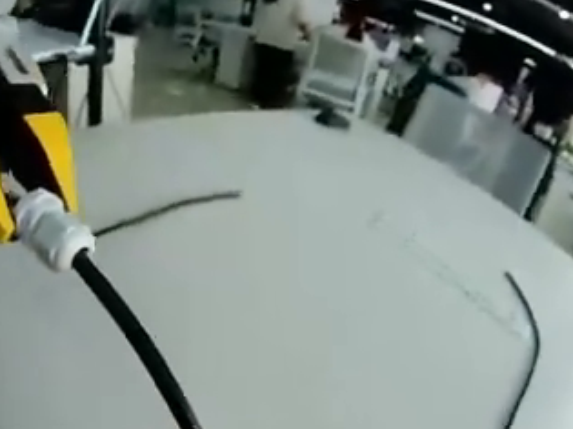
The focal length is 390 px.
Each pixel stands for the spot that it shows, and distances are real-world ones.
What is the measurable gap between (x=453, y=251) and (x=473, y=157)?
58.7cm

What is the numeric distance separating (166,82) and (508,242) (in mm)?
3793

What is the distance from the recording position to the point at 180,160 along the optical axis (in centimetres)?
58.1

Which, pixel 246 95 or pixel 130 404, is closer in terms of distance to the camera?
pixel 130 404

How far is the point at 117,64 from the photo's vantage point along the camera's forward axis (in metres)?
1.821

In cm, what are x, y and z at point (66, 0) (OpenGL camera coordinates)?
(-39.5, 44.3, -58.2)

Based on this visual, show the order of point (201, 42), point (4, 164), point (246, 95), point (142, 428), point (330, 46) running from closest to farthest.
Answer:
point (4, 164) → point (142, 428) → point (330, 46) → point (246, 95) → point (201, 42)

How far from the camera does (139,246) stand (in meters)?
0.377

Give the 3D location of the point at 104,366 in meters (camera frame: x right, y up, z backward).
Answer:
(-0.132, -0.112, -0.245)

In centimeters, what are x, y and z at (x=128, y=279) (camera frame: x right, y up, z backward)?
(-14.6, -5.9, -33.2)

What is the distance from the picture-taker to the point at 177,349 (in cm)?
28.3

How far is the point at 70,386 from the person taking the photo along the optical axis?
0.220m

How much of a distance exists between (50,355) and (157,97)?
11.376 feet

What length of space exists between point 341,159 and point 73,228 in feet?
2.409

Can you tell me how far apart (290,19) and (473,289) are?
3.439 meters

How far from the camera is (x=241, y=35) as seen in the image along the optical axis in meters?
3.878

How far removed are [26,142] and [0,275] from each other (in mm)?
235

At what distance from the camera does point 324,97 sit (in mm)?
2864

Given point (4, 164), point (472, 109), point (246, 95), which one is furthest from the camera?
point (246, 95)

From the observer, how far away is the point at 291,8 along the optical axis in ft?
10.834

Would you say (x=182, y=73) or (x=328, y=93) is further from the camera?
(x=182, y=73)

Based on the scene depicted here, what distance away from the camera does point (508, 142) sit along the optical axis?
100.3 centimetres

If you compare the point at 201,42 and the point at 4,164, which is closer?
the point at 4,164
